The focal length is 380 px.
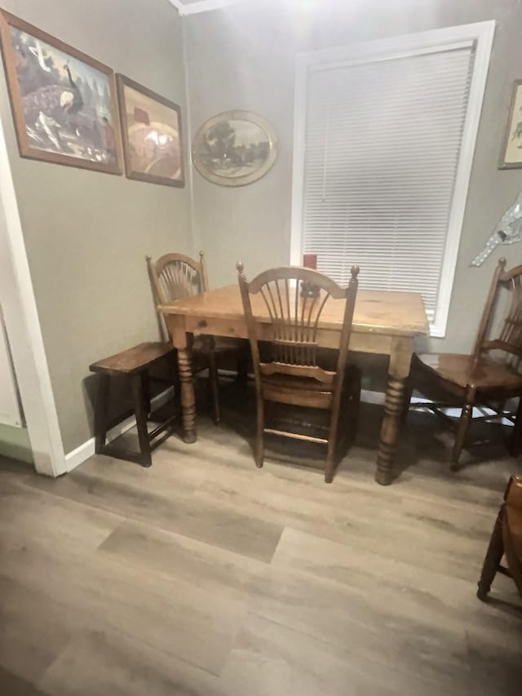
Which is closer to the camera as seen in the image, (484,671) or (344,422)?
(484,671)

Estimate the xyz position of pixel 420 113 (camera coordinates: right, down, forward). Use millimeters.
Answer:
(949, -1398, 2258)

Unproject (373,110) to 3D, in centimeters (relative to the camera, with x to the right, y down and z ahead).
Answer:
(69, -147, 235)

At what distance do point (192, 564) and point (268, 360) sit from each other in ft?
3.38

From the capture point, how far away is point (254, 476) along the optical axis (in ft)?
6.30

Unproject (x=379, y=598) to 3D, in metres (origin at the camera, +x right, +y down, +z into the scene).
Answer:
(0.40, 0.85, 1.29)

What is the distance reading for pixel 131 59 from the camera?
2088mm

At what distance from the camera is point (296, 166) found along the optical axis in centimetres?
255

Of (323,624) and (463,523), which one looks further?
(463,523)

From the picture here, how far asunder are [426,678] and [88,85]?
264 centimetres

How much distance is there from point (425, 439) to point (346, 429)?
1.54 feet

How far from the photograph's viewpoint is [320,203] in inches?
102

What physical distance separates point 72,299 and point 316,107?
194 centimetres

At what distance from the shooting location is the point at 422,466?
1986 mm

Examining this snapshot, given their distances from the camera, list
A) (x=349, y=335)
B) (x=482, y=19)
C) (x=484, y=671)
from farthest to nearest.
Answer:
(x=482, y=19) > (x=349, y=335) > (x=484, y=671)

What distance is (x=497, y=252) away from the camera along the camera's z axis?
2.24 metres

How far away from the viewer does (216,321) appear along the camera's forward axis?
1.87m

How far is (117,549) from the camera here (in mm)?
1486

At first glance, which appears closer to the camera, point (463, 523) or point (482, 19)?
point (463, 523)

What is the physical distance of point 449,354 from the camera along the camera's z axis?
2316 mm

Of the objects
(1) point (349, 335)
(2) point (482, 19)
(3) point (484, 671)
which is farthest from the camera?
(2) point (482, 19)

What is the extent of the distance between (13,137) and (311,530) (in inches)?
78.1

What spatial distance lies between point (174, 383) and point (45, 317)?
83 cm
